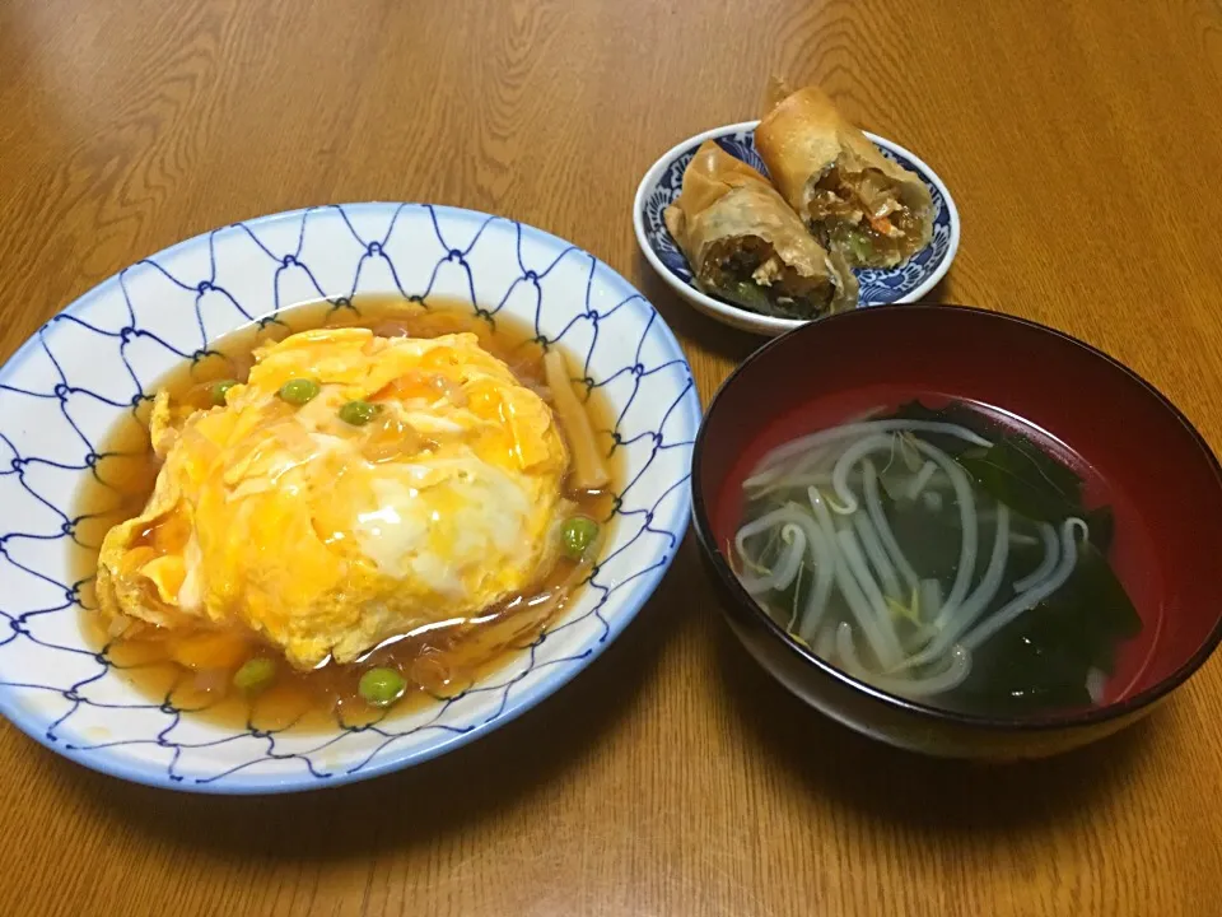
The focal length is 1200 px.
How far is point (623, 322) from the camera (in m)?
0.344
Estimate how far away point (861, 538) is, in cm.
30.1
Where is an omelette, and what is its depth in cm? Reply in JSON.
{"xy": [341, 499], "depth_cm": 30.5}
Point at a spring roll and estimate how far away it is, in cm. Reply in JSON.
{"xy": [752, 242], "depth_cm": 38.6}
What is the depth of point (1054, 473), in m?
0.312
